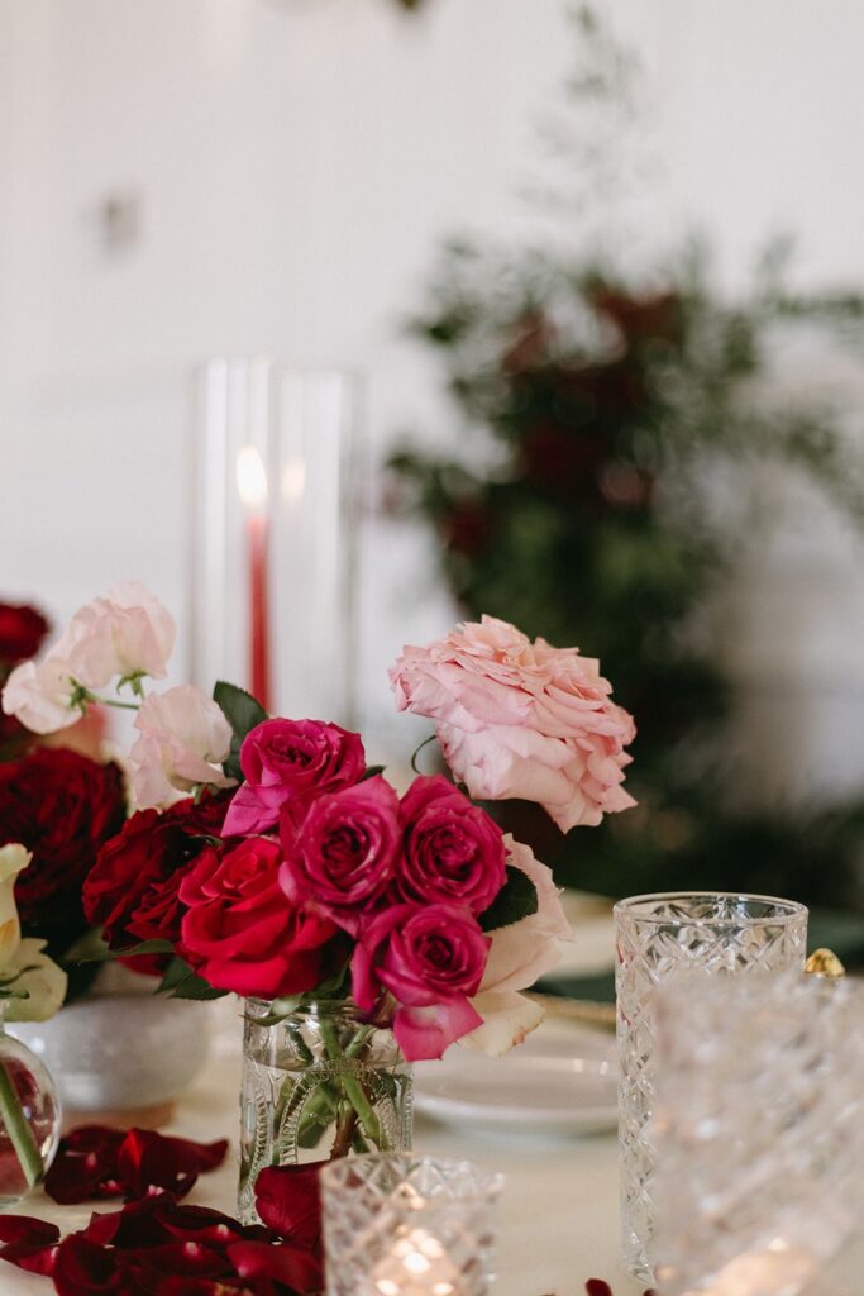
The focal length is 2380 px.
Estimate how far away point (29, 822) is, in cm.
105.7
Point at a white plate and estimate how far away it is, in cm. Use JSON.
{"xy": [526, 1084], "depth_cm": 119.2}
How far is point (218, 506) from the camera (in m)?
1.44
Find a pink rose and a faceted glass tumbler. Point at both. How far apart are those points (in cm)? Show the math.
Pink rose: pixel (523, 718), depth ~ 89.8 cm
Faceted glass tumbler: pixel (638, 977), depth ~ 95.7 cm
Gap in the image plane ~ 11.7 cm
Depth gap = 95.7 - 89.8 = 5.9 cm
Distance = sqrt(gap in the image plane**2 + depth gap**2) = sqrt(11.7**2 + 5.9**2) = 13.1 cm
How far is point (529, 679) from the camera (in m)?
0.91
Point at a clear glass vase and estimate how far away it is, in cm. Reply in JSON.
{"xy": [319, 1090], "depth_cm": 94.4}
